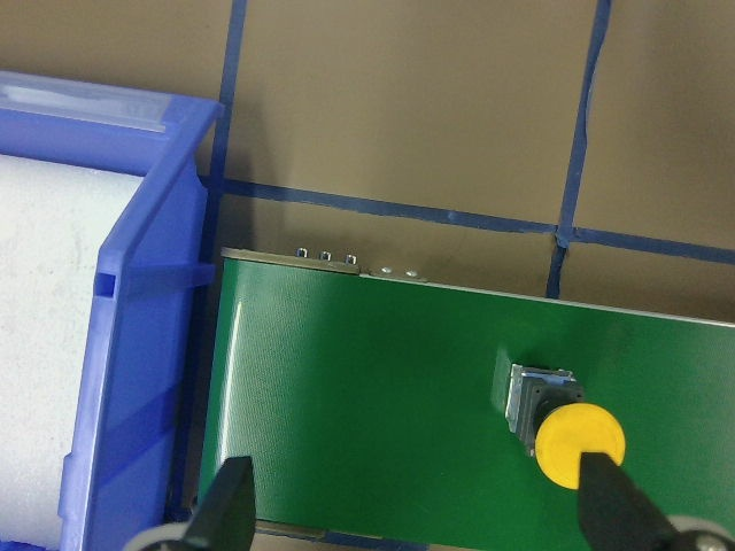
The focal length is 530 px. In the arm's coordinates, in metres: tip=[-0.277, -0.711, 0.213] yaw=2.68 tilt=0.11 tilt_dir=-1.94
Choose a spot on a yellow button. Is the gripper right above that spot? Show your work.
Yellow button: at (575, 429)
Spot straight below the gripper: (397, 378)
Gap right in the image ≈ 0.078 m
Gap up in the image ≈ -0.013 m
Image right, in the arm's axes = (cos(yaw), sin(yaw)) = (cos(2.68), sin(2.68)) = (-0.895, 0.445)
Image up, in the arm's axes = (-sin(yaw), cos(yaw)) = (-0.445, -0.895)
Move = gap right × image right + gap up × image up = 0.078 × (-0.895, 0.445) + (-0.013) × (-0.445, -0.895) = (-0.064, 0.046) m
New position = tip + move = (-0.277, -0.711) + (-0.064, 0.046) = (-0.341, -0.665) m
Length of the move = √((-0.064)² + 0.046²) = 0.079 m
Lined up (within 0.02 m)? 0.079 ≥ 0.02, so no
